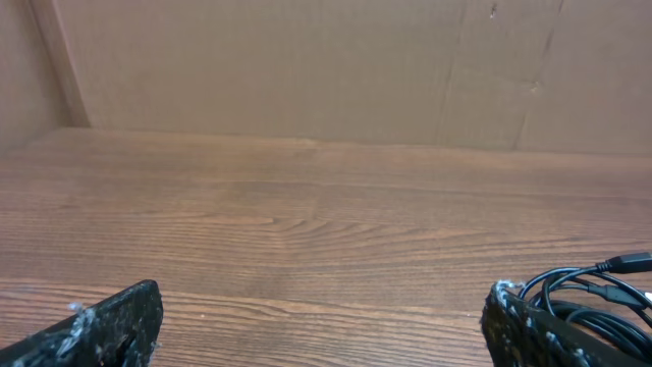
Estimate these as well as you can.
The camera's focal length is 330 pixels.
Operator: Would you say pixel (568, 196) or the brown cardboard wall @ (326, 61) is farther from the camera?
Robot: The brown cardboard wall @ (326, 61) is deeper.
Operator: Would pixel (241, 127) be more than 0.3 metres from the camera in this shot? Write 1 for yes and 0 for no.
Robot: 1
Operator: Checking: how far is pixel (91, 181) from my camera right now (m)? Round it.
Robot: 0.47 metres from the camera.
Operator: Find the depth of pixel (200, 152). Report lengths in m. Round it.
Robot: Its depth is about 0.57 metres.
Operator: closer to camera: pixel (489, 276) or pixel (319, 232)?
Robot: Looks like pixel (489, 276).
Operator: How far from the camera would you say pixel (601, 18) is (m)? Round it.
Robot: The depth is 0.50 metres.
Operator: How far is pixel (241, 127) located from pixel (319, 232) (m)? Round it.
Robot: I'd say 0.33 metres.
